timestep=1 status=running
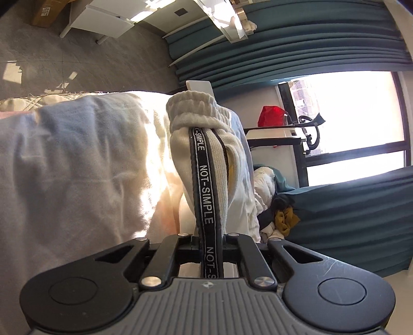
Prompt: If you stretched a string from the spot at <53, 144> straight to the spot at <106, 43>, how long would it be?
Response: approx. 1303 millimetres

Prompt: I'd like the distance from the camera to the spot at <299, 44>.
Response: approx. 1227 millimetres

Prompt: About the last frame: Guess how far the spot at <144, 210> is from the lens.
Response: approx. 213 millimetres

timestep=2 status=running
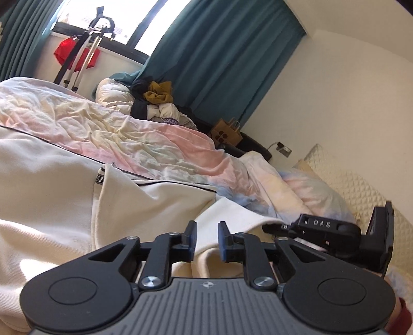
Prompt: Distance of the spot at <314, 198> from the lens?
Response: approx. 1000 millimetres

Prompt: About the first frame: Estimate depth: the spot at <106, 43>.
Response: approx. 906 millimetres

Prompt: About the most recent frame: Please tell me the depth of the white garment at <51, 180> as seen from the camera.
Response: approx. 199 millimetres

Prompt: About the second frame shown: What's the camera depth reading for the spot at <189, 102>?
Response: approx. 1858 millimetres

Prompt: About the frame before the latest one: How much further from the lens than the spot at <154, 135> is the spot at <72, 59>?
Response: approx. 436 millimetres

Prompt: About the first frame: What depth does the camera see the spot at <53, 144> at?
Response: approx. 118 millimetres

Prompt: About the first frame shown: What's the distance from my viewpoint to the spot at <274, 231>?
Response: approx. 1391 millimetres

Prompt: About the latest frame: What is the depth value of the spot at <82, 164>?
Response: approx. 257 millimetres

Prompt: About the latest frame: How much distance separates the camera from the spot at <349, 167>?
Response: approx. 1405 millimetres

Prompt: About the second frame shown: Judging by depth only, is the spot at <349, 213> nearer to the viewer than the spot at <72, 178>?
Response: no

